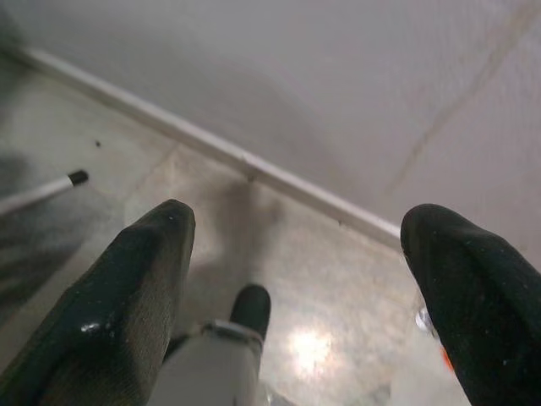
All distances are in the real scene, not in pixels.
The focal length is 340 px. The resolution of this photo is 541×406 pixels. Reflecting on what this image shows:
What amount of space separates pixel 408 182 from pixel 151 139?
55.0cm

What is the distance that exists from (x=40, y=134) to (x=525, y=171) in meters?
0.928

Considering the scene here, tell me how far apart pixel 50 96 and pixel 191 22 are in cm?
67.8

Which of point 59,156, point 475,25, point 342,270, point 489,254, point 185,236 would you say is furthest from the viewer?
point 59,156

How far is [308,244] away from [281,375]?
0.241 m

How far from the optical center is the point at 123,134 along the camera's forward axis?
75.8 cm

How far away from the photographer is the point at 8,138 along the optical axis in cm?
81.5

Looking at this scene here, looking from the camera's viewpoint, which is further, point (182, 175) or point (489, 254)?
point (182, 175)

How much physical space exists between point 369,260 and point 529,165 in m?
0.403

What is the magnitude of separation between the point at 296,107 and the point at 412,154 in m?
0.135

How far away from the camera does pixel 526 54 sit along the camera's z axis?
0.207m

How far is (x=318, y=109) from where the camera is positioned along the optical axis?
14.45 inches

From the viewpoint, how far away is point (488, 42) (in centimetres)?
21.2

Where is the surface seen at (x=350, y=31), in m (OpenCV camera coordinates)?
(0.060, -0.125, 0.252)

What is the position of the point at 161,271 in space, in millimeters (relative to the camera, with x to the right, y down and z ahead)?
(-23, 15, 71)

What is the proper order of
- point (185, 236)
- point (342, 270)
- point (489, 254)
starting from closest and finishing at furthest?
point (489, 254)
point (185, 236)
point (342, 270)

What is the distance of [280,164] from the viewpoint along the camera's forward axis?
1.925 feet

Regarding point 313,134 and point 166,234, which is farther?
point 313,134

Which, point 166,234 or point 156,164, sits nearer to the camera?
point 166,234

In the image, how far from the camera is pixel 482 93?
244 millimetres

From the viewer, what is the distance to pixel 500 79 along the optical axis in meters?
0.228

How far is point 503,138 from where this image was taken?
27.1 cm

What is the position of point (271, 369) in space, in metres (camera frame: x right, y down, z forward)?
(0.003, 0.307, 0.617)
